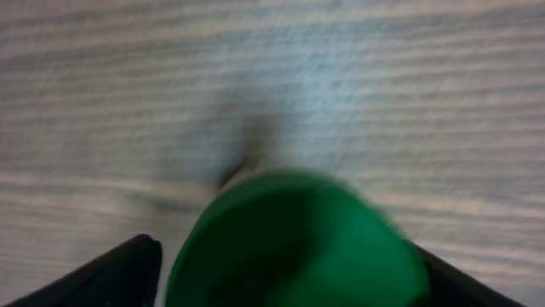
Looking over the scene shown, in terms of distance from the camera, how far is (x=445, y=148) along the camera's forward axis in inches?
5.95

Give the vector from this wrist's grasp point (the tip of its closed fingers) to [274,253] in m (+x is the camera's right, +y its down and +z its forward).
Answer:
(0.001, -0.010, -0.030)

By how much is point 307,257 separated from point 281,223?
0.010 m

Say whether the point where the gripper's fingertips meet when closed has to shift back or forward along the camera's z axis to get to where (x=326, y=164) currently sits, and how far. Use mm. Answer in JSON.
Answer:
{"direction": "forward", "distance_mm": 54}

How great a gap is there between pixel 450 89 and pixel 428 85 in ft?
0.040

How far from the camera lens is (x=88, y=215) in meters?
0.147

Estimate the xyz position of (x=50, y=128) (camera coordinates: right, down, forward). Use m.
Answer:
(-0.117, -0.014, 0.144)

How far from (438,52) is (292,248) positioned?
5.55 inches

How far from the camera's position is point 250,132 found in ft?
0.483

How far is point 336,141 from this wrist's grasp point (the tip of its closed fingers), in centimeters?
7.6

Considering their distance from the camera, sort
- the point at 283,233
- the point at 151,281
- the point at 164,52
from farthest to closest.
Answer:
the point at 164,52
the point at 151,281
the point at 283,233

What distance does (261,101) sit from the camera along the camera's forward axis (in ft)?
0.480

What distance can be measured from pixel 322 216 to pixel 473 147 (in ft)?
0.437

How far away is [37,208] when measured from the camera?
0.146m

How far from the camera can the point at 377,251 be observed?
0.066 metres

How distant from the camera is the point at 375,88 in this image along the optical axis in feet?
0.485

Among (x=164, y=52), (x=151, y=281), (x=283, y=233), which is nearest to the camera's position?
(x=283, y=233)

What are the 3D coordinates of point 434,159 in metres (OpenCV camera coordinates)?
(0.089, 0.003, 0.151)

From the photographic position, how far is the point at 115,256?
0.075 metres

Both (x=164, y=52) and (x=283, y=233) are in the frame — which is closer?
(x=283, y=233)

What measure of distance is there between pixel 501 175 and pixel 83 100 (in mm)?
231

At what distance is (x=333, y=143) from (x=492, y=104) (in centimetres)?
9.1

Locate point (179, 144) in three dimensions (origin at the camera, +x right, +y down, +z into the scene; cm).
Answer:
(-5.0, -0.5, 14.7)

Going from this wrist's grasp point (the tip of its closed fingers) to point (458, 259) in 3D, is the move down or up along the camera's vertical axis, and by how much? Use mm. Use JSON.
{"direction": "down", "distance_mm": 26}

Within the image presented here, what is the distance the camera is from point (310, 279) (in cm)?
6.6

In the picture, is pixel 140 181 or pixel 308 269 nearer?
pixel 308 269
